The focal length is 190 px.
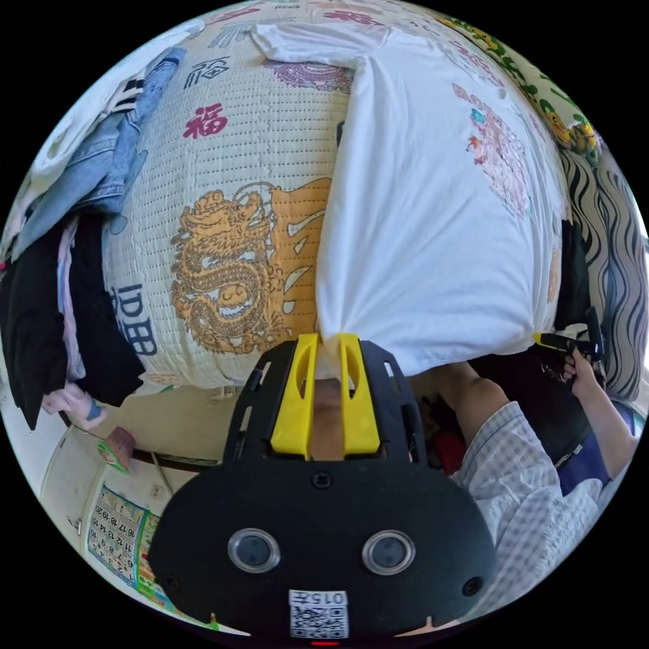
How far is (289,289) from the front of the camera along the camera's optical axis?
18.5 cm

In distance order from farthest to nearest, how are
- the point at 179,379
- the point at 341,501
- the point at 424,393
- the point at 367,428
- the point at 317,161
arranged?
the point at 424,393 → the point at 179,379 → the point at 317,161 → the point at 367,428 → the point at 341,501

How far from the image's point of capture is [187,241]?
0.466 feet

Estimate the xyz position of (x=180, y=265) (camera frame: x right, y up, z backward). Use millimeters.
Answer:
(-143, 65, -148)

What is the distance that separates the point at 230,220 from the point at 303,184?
77 millimetres

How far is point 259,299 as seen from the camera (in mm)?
182

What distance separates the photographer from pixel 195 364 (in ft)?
0.62

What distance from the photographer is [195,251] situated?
0.15 metres

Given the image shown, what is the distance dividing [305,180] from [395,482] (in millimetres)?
220

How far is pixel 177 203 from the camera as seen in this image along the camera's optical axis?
125 mm

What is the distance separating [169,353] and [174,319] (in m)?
0.05

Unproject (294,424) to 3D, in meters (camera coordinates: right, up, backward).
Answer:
(-0.012, -0.036, -0.068)

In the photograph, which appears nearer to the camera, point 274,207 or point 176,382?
point 274,207

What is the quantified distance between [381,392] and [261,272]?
0.15 metres

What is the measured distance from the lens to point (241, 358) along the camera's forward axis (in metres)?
0.20

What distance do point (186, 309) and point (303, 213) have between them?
0.15 meters

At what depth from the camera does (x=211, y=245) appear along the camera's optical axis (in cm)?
15.1

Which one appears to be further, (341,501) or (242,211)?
(242,211)

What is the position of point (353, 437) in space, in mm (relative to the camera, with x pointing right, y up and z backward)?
(10, -39, -63)

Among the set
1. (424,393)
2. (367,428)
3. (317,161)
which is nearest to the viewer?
(367,428)

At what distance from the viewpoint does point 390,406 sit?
74mm

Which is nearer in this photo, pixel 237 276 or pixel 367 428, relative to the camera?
pixel 367 428

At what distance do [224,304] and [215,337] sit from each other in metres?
0.04
